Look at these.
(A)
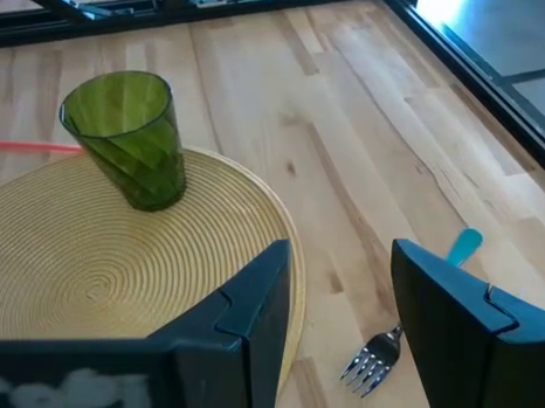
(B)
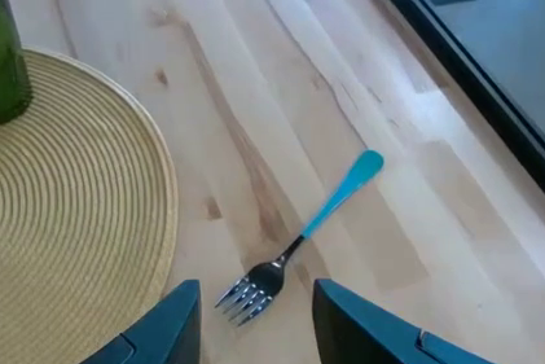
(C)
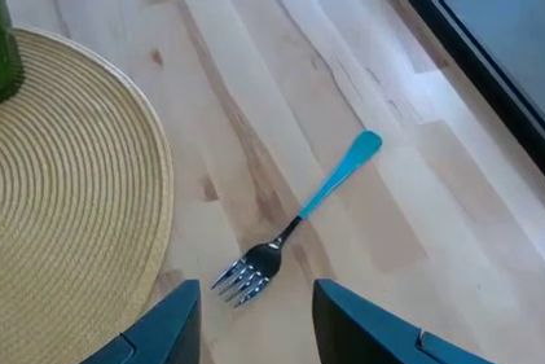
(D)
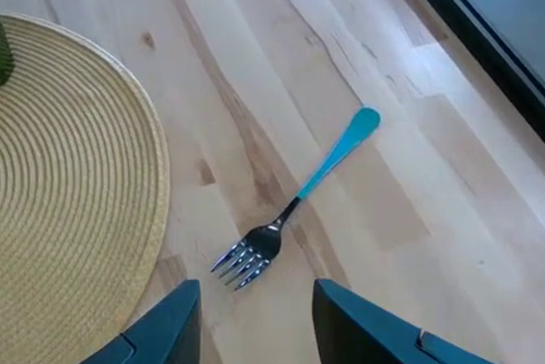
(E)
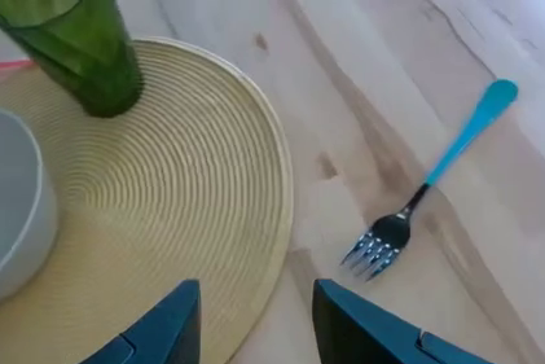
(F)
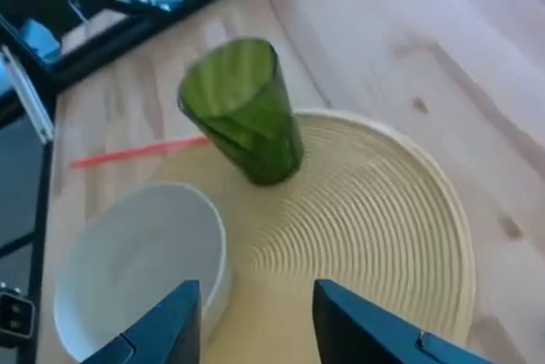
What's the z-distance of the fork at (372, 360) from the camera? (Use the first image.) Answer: 299 mm
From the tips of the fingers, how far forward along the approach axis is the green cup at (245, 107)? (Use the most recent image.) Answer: 234 mm
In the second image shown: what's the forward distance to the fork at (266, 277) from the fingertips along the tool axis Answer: 174 mm
